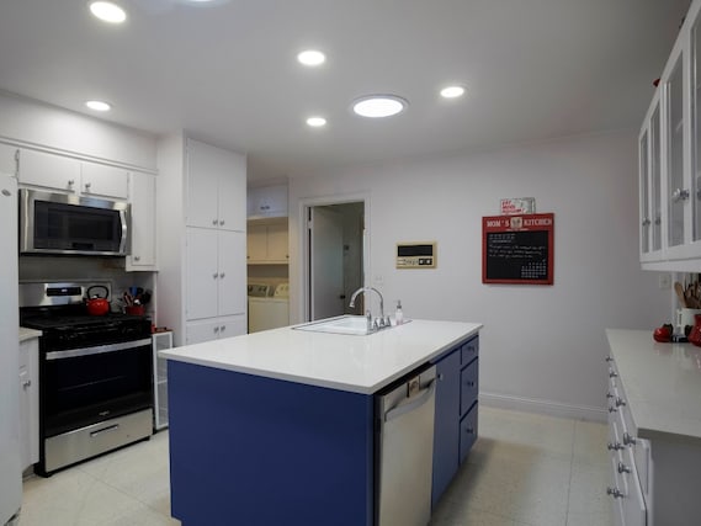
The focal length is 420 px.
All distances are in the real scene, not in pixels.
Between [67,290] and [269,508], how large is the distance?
230 centimetres

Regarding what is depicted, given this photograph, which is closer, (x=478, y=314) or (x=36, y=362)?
(x=36, y=362)

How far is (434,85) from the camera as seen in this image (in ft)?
8.26

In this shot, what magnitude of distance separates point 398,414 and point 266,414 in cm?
51

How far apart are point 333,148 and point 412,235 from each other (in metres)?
1.15

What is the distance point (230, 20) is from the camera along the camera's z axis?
1809 mm

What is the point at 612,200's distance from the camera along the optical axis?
11.1 ft

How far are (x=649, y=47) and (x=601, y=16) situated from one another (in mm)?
471

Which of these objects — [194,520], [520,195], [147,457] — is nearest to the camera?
[194,520]

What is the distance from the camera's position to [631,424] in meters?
1.34

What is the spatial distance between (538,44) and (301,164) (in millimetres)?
2776

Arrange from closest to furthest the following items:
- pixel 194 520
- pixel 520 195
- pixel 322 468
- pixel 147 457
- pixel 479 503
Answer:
pixel 322 468, pixel 194 520, pixel 479 503, pixel 147 457, pixel 520 195

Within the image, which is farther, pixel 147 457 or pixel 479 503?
pixel 147 457

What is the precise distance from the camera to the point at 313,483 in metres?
1.53

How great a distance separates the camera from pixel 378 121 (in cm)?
315

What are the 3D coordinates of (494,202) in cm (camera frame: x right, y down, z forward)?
(129, -54, 380)

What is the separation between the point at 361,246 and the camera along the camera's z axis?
245 inches

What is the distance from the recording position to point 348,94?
8.58 ft

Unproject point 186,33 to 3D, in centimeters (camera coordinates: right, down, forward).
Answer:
(-76, -107, 191)

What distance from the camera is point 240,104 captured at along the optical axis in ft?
8.97

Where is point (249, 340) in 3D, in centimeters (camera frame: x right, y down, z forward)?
(-55, 42, 225)

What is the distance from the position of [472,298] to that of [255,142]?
2403 mm

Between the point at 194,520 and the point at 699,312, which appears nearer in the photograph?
the point at 194,520
